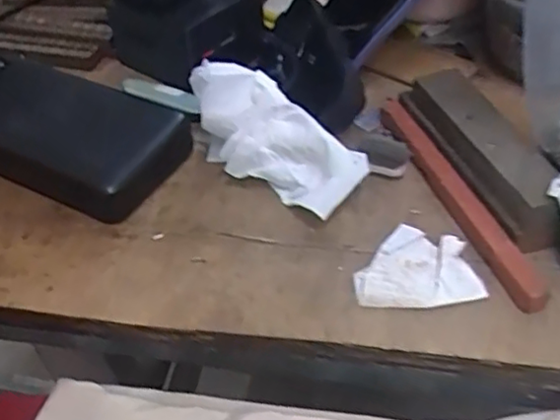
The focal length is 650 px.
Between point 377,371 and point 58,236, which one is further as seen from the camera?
point 58,236

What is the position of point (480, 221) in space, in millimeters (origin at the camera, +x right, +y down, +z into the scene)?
(93, 5, 305)

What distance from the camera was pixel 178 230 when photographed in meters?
0.324

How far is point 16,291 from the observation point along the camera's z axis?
298 mm

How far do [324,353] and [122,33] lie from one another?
0.253 meters

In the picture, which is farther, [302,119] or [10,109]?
[10,109]

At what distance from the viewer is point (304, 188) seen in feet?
1.079

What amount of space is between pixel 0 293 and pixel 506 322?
0.227 metres

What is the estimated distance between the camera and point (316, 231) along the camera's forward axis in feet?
1.041

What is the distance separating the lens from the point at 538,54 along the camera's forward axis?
15.19 inches

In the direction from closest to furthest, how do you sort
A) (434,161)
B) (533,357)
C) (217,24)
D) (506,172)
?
(533,357) < (506,172) < (434,161) < (217,24)

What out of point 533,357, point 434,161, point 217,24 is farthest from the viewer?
point 217,24

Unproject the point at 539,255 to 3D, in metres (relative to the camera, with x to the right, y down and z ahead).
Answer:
(0.117, 0.021, 0.299)

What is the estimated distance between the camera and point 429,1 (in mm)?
424

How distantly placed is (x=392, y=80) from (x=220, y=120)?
0.136 m

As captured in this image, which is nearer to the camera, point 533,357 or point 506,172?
point 533,357

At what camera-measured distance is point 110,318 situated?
0.285 metres

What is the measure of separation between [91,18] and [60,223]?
20.0 centimetres

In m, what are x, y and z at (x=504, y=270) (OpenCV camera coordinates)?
(0.097, 0.026, 0.285)

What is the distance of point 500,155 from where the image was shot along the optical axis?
1.013ft

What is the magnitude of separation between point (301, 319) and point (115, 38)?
0.248 m

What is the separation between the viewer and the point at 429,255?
0.969 ft

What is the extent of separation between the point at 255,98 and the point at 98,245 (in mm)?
107
